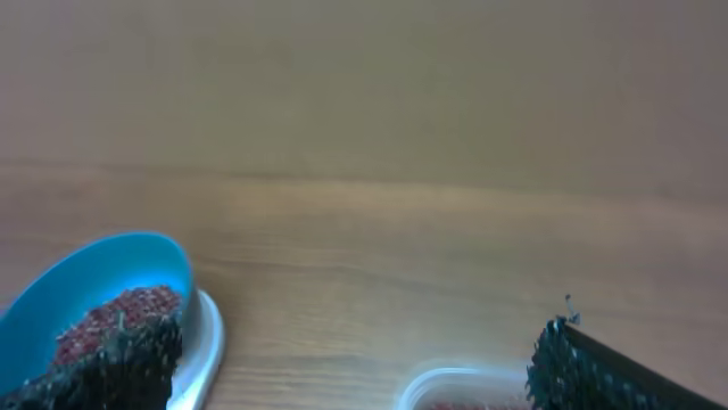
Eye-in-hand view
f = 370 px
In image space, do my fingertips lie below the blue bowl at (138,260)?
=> Yes.
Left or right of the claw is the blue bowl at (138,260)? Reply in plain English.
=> Measured against the claw, the blue bowl lies left.
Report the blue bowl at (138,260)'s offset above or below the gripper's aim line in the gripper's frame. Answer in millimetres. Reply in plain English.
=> For the arm to point straight at the blue bowl at (138,260), its up/down shift in the gripper frame is 141 millimeters down.
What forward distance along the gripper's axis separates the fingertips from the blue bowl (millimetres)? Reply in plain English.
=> Along where the gripper points, the separation between its tips and the blue bowl is 250 millimeters.
